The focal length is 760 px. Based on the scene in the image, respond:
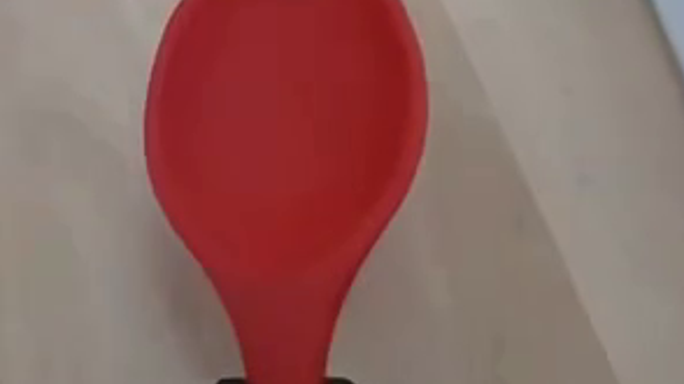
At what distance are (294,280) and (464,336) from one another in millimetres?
51

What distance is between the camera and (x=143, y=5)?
16.6 cm

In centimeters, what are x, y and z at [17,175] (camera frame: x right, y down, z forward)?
(-6.3, -0.4, 14.1)

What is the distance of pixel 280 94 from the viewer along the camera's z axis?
119 mm

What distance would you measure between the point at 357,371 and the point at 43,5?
103 mm

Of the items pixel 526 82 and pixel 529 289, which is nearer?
pixel 529 289

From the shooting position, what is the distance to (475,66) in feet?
0.564

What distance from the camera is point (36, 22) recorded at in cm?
15.9

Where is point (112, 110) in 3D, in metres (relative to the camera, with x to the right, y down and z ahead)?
(-0.047, -0.017, 0.152)

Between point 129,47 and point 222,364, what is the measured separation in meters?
0.072

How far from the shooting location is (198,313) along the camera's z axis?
134 mm

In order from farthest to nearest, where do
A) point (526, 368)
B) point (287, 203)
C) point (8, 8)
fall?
point (8, 8), point (526, 368), point (287, 203)

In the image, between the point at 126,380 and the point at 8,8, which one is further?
the point at 8,8

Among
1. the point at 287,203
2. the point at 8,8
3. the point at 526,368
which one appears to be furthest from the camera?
the point at 8,8

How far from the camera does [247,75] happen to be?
0.393ft

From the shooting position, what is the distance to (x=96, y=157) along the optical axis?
14.6cm

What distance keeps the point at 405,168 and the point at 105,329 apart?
61mm

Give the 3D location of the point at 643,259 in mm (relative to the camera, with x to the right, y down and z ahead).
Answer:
(56, 14, 155)

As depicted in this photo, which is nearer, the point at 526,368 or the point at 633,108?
the point at 526,368

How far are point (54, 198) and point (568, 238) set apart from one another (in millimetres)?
100

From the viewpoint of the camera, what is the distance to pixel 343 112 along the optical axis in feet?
0.383

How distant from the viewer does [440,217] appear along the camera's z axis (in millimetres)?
152
